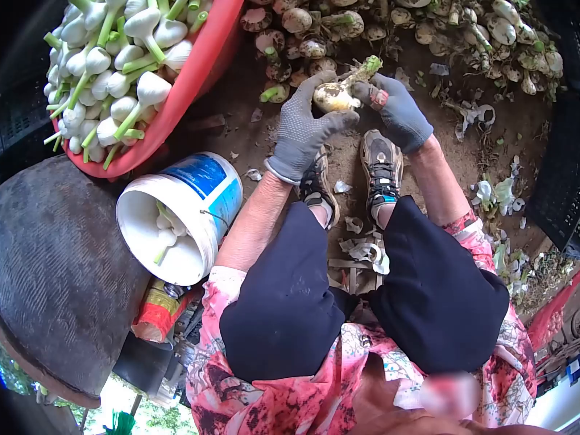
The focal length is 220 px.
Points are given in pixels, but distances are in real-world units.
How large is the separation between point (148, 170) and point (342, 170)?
0.516m

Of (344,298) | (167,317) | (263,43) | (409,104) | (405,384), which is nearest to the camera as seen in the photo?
(405,384)

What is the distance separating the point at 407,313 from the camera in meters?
0.165

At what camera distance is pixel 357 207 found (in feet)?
1.829

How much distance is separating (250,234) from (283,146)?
0.132m

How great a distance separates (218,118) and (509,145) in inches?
30.02

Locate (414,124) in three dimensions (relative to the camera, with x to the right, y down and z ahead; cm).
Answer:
(15.2, -11.8, 22.8)

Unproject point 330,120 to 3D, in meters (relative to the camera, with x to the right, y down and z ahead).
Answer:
(0.046, -0.115, 0.244)

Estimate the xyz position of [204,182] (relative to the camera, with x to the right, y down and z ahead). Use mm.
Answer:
(-186, -76, 455)

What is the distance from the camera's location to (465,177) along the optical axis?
0.439 m

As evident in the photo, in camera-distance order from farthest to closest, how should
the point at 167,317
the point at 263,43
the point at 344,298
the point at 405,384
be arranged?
1. the point at 167,317
2. the point at 344,298
3. the point at 263,43
4. the point at 405,384

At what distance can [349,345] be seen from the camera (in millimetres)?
192

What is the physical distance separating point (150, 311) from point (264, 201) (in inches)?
21.70

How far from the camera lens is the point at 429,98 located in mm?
374

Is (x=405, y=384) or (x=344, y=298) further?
(x=344, y=298)

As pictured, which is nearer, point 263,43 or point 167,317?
point 263,43

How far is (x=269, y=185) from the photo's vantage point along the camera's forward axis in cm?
28.9

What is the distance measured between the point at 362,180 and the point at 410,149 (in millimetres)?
264

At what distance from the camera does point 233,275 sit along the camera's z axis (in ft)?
1.049

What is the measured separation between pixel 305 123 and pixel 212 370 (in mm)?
289

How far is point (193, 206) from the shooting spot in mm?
385

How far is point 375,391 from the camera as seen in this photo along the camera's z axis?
152 millimetres

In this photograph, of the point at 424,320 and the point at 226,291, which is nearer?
the point at 424,320
